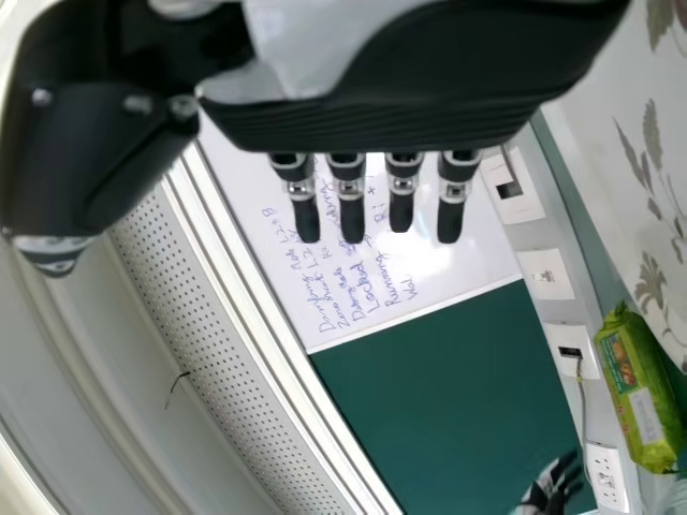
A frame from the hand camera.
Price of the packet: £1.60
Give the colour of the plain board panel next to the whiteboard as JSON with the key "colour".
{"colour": "dark green"}
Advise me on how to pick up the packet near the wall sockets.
Grip gently to avoid crushing it.
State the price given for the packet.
The packet is priced at £1.60.
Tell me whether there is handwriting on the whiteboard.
Yes, there is.
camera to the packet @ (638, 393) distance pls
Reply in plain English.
Its depth is about 0.314 metres.
